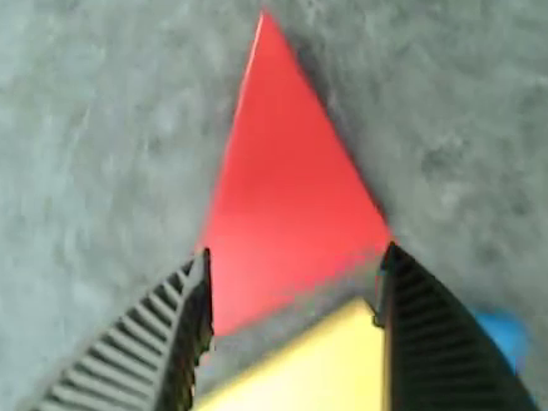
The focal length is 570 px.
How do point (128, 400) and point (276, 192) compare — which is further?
point (276, 192)

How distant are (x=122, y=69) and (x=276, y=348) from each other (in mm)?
83

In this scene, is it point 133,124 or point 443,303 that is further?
point 133,124

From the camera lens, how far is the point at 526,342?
15.4cm

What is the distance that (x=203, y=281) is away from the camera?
0.351ft

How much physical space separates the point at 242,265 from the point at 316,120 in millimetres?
39

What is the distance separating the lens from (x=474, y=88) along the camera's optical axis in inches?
5.21

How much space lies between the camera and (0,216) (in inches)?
5.69

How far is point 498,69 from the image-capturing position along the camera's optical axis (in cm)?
13.1

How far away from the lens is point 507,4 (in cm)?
12.7

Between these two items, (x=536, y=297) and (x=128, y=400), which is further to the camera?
(x=536, y=297)

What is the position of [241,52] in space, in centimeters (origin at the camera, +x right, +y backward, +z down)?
(-0.8, -13.2, -3.6)

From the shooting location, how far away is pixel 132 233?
0.478 feet

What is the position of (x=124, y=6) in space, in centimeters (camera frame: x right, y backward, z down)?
(-3.4, -12.9, -4.6)

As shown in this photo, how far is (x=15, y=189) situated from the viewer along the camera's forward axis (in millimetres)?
142

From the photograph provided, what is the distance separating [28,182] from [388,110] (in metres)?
0.09

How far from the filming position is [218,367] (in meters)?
0.16

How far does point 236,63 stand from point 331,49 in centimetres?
2.2

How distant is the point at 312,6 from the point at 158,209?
6.2 centimetres

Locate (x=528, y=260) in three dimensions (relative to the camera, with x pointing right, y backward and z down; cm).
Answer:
(6.4, -14.6, 1.4)

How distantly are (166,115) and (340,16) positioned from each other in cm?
4.7
